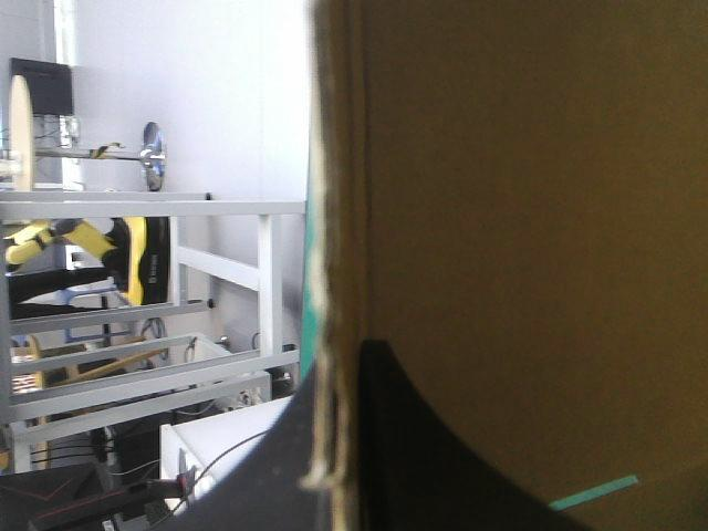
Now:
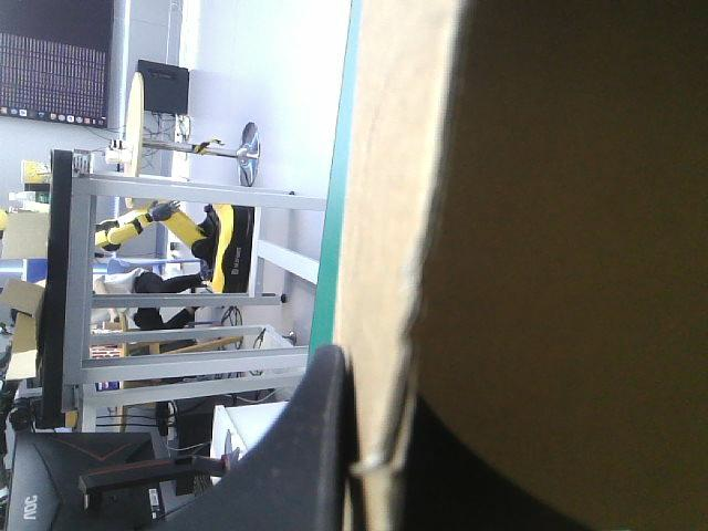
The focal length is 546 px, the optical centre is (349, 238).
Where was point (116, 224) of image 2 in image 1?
[13, 241]
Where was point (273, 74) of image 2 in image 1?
[173, 71]
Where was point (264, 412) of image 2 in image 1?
[215, 426]
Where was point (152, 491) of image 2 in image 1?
[106, 524]
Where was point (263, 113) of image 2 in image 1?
[166, 112]
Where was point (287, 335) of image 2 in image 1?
[219, 341]
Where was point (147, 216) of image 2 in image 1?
[49, 230]
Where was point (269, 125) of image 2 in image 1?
[174, 124]
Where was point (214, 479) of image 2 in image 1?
[170, 501]
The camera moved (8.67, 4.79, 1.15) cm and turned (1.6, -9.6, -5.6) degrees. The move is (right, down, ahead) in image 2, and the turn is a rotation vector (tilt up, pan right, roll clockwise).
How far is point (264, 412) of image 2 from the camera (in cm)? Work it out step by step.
Same point in image 1: (215, 426)
Lens distortion: small
With the camera's turn undone = (215, 426) rotated by (-1.6, 9.6, 5.6) degrees = (290, 428)
Shift in x = 290 - 264 = 26 px
Pixels from centre = 290 - 349 = -59 px
Depth = (focal length * move right - pixels from centre * move ahead) / shift = (546 * 8.67 - (-59) * 1.15) / 26 = (4733.82 - (-67.85)) / 26 = 4801.67 / 26 = 184.7 cm
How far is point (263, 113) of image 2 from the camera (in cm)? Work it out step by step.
Same point in image 1: (166, 112)
Lens distortion: small
With the camera's turn undone = (166, 112) rotated by (-1.6, 9.6, 5.6) degrees = (276, 120)
Shift in x = 276 - 263 = 13 px
Pixels from centre = 276 - 349 = -73 px
Depth = (focal length * move right - pixels from centre * move ahead) / shift = (546 * 8.67 - (-73) * 1.15) / 13 = (4733.82 - (-83.95)) / 13 = 4817.77 / 13 = 370.6 cm
